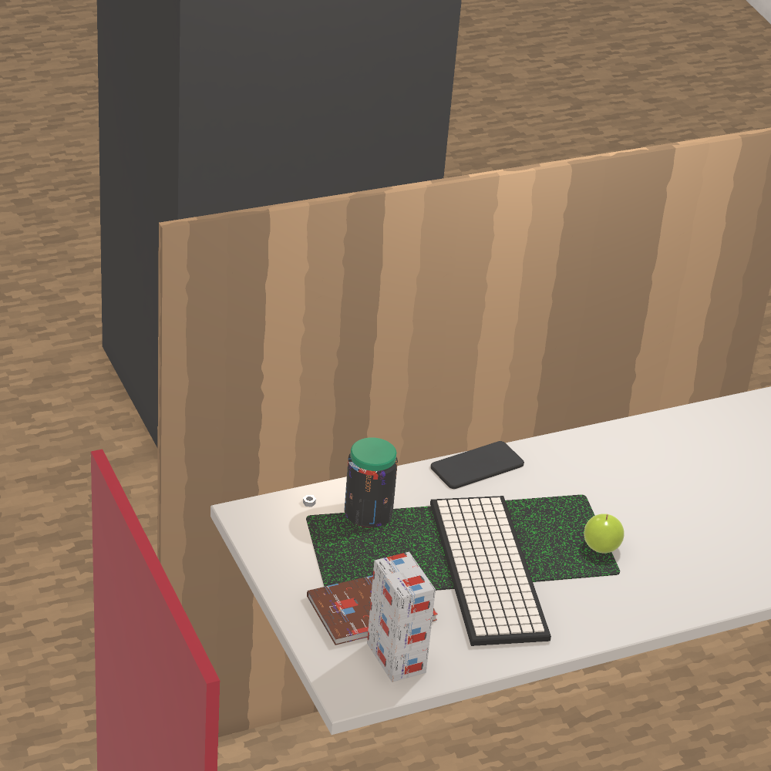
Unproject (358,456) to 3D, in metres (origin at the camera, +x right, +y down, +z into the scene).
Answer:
(-0.044, 0.119, 3.244)

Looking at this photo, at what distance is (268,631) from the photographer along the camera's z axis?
391.6 cm

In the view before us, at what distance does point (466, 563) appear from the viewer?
10.606 feet

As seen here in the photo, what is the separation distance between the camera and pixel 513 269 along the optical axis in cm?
363.4

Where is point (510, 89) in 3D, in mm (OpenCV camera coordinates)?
(418, -994, 6548)

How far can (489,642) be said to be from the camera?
10.146ft

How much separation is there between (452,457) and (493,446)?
0.281ft

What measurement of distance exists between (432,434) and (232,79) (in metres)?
0.922

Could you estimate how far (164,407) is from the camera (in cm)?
348.3

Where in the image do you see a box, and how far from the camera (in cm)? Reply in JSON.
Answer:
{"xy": [400, 616], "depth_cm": 293.6}

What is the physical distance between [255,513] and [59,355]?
191.1 centimetres

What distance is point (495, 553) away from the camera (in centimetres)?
325.7

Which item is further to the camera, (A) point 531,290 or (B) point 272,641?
(B) point 272,641

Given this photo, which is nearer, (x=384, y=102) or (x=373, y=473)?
(x=373, y=473)

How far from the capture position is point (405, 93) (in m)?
4.341

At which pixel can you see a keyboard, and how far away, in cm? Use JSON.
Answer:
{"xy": [489, 571], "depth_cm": 321.8}

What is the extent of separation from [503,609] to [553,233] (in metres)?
0.811

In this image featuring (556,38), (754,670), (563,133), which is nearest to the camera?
(754,670)

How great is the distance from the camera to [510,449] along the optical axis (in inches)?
138.23
